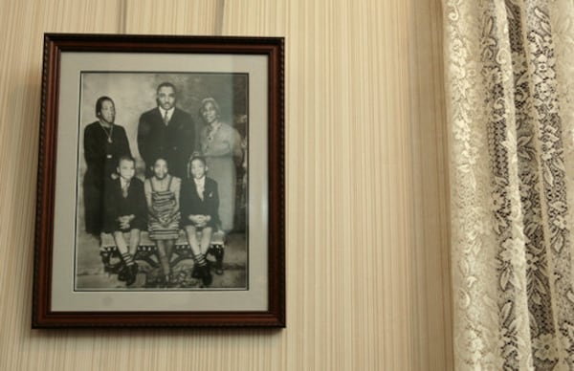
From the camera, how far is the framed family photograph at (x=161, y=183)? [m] 1.478 m
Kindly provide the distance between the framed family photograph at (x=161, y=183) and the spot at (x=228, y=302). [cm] 21.2 cm
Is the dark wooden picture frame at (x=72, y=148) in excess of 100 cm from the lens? yes
